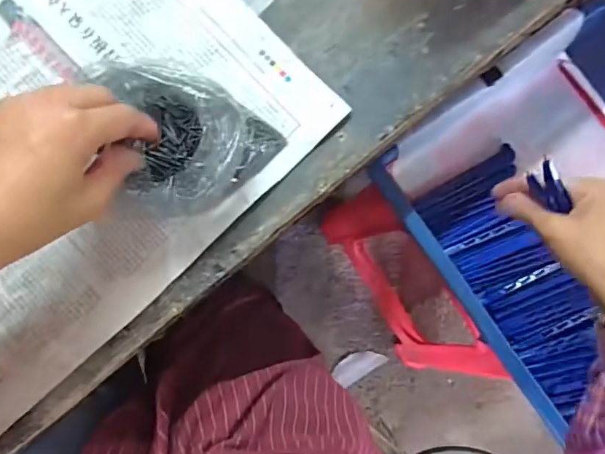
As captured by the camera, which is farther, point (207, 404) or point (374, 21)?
point (207, 404)

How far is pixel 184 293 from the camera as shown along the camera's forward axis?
13.44 inches

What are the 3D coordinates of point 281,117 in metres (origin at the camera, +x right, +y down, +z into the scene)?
(-0.016, -0.082, 0.356)

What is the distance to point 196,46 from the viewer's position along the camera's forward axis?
0.360 meters

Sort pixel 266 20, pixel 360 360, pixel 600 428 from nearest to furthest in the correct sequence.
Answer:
pixel 600 428, pixel 266 20, pixel 360 360

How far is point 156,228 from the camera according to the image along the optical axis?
0.345 meters

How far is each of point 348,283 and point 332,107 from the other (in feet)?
2.117

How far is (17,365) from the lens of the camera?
320 mm

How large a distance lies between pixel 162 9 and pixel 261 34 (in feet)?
0.254

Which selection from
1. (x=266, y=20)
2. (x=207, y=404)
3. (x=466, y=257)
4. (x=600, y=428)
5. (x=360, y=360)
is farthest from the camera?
(x=360, y=360)

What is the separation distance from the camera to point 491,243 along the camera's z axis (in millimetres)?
482

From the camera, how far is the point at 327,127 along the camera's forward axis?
0.354 metres

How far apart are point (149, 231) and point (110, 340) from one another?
0.272ft

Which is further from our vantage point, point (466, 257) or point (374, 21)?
point (466, 257)

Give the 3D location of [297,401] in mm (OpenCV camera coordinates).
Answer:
(-5, 168, 452)

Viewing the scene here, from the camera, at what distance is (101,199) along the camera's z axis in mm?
268

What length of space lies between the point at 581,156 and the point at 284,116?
0.340 meters

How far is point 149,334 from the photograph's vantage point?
13.31 inches

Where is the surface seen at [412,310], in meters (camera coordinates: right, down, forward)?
(0.221, 0.168, 0.951)

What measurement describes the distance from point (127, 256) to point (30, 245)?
10.3cm

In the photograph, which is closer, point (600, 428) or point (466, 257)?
point (600, 428)

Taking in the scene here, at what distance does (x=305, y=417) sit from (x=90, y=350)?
0.708 ft

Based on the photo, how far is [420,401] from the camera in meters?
0.934
